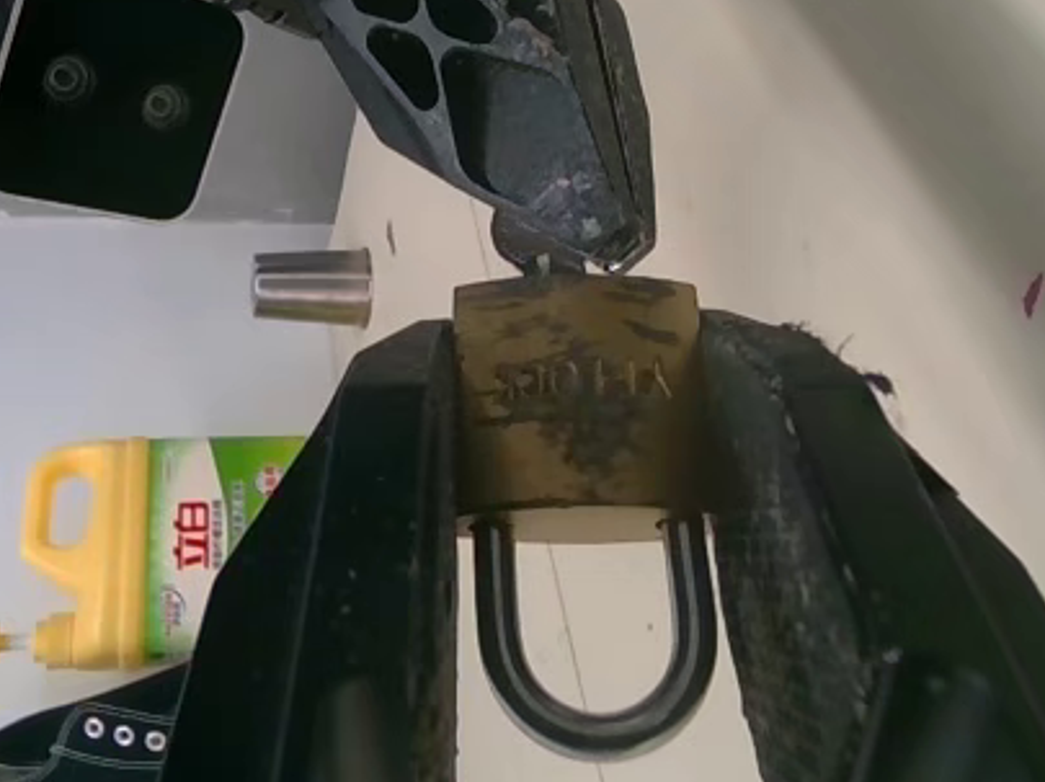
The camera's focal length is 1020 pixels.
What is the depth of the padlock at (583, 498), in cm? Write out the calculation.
Real size ≈ 4.4 cm
Opposite edges: (572, 273), (596, 761)
Size in pixels = √((596 - 572)² + (761 - 273)²) = 489 px
Depth = focal length · real size / size in pixels = 1020 · 4.4 / 489 = 9.2 cm
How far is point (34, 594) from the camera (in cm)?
63.4
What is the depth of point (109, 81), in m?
0.156
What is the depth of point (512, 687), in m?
0.091
